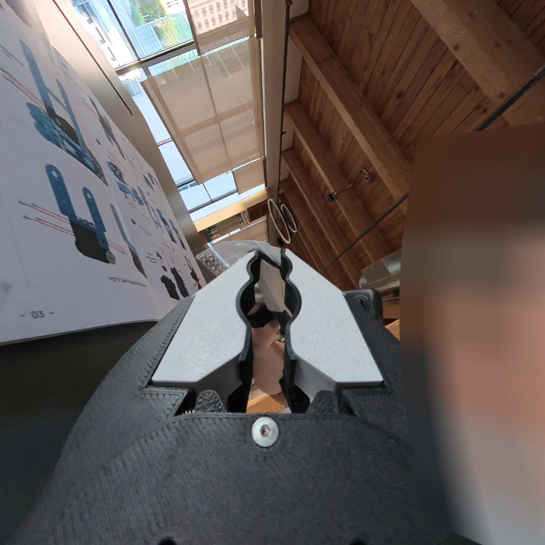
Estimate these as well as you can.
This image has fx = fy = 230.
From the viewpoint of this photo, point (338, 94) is 280 cm away.
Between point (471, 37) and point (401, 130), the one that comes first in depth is point (471, 37).
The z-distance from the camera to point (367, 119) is 273 cm.
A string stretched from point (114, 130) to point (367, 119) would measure 324 cm.
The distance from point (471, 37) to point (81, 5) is 358 cm.
